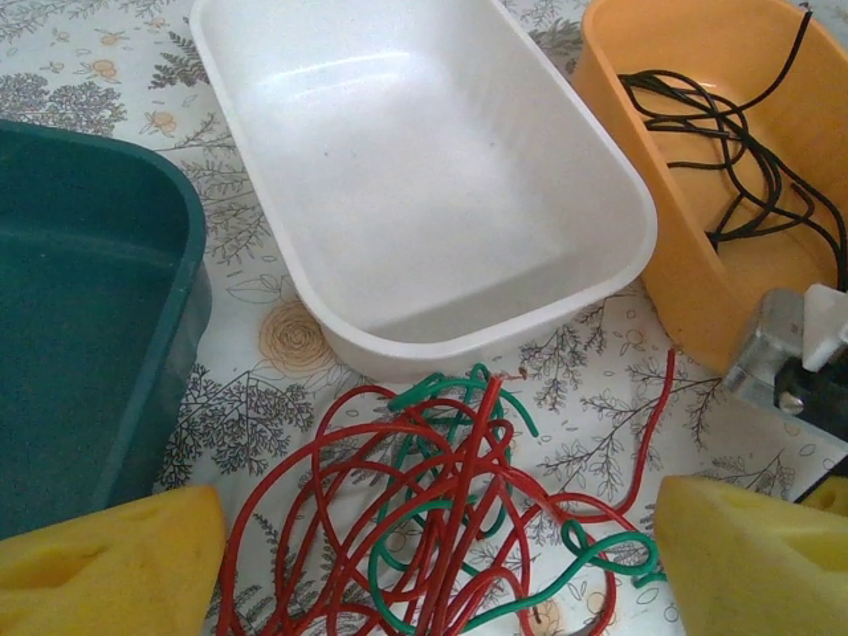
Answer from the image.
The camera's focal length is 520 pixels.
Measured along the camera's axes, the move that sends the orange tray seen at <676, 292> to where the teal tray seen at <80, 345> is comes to 0.277 m to the left, 0.025 m down and 0.021 m back.
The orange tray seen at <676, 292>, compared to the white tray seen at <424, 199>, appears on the right side in the image.
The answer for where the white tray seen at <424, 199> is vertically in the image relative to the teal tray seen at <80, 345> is up.
